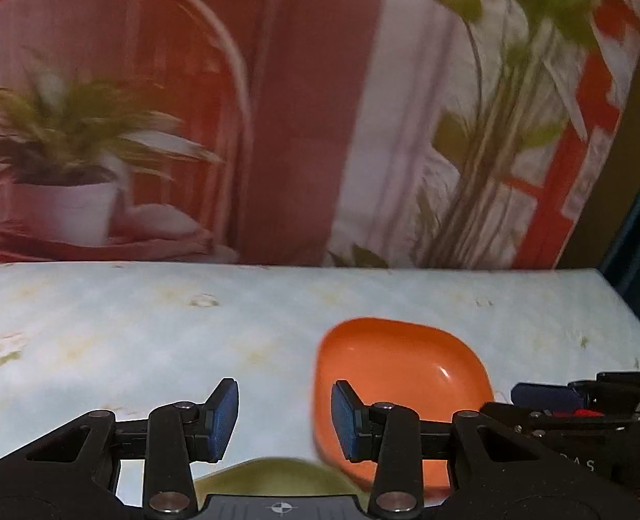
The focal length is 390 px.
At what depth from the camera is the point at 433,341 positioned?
0.315 meters

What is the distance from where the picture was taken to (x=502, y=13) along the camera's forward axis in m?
0.324

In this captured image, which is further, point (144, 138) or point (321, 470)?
point (144, 138)

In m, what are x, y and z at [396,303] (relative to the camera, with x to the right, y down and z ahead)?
(0.079, 0.044, 0.396)

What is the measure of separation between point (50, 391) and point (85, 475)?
247mm

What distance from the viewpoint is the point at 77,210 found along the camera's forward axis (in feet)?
1.274

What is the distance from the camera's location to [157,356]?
286 millimetres

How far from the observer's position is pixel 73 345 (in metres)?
0.274

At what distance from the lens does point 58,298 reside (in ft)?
1.022

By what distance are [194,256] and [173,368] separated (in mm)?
212

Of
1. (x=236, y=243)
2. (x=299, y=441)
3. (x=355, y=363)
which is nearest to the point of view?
(x=299, y=441)

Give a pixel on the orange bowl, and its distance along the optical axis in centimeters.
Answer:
(403,360), 31.4 centimeters

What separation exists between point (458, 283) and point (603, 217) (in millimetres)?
382

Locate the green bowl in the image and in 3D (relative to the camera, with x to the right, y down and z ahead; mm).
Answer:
[274, 476], at (-24, 123, 195)

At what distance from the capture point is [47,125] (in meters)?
0.323

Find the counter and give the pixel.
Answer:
(83, 339)

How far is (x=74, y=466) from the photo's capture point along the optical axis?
0.057 metres

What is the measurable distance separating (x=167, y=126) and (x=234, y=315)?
8.09 inches

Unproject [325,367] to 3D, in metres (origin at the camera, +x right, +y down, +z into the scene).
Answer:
(0.004, 0.080, 0.284)

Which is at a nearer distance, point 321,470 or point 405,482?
point 405,482
